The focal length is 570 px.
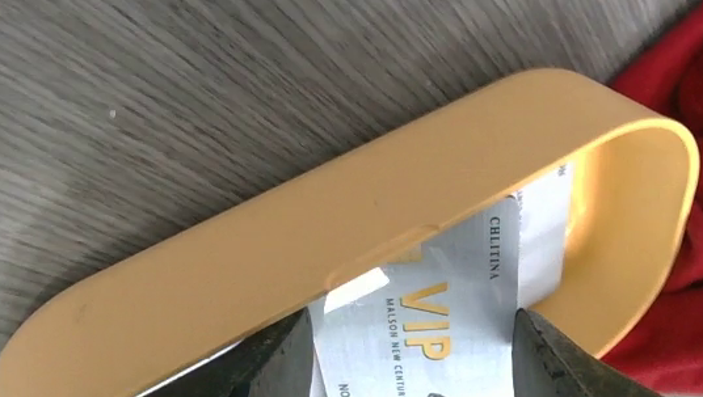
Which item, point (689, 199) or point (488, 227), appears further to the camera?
point (689, 199)

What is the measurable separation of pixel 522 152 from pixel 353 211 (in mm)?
40

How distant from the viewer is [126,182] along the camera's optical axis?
0.424ft

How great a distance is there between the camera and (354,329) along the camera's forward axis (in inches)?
5.85

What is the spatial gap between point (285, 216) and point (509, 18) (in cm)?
7.8

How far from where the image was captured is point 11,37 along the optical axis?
0.351 ft

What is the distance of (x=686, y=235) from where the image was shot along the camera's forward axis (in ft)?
0.533

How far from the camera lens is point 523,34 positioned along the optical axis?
0.153m

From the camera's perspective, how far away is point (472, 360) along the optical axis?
0.149 m

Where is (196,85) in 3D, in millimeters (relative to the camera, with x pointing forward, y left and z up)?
(125, 32, 23)

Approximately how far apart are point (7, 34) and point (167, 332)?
2.32 inches

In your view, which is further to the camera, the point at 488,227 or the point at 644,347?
the point at 644,347

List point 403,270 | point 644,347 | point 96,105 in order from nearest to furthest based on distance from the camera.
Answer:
point 96,105 → point 403,270 → point 644,347

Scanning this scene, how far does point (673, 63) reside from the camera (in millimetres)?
174

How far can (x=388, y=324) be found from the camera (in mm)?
147

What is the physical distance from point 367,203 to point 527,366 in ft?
0.160

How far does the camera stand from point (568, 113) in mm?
130

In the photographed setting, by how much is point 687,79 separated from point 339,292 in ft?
0.441

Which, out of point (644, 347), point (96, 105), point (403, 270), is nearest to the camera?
point (96, 105)

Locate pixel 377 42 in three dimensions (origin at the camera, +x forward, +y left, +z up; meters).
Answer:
(0.136, -0.006, 0.036)

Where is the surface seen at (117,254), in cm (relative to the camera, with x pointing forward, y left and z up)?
(13.8, 5.4, -1.3)

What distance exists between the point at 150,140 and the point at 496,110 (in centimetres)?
7.9
